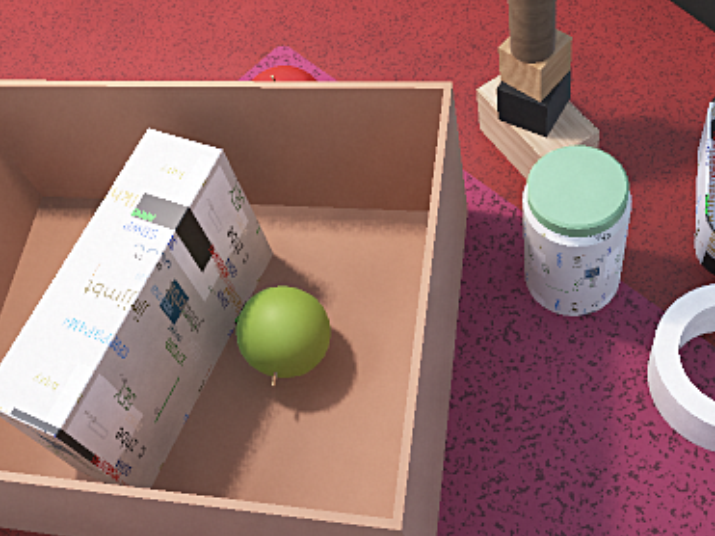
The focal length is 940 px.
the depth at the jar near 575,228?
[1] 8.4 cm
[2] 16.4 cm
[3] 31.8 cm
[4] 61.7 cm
4
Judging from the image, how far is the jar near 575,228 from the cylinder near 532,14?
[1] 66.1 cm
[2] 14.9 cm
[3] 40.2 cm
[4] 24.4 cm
2
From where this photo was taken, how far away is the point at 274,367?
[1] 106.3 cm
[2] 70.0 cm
2
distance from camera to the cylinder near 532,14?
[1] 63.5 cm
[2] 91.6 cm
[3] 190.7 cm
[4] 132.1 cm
1
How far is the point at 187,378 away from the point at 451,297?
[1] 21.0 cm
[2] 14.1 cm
1
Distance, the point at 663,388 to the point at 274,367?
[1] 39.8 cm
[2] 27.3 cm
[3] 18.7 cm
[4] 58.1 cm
2
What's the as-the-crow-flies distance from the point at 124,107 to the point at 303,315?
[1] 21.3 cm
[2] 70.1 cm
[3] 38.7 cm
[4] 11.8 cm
1
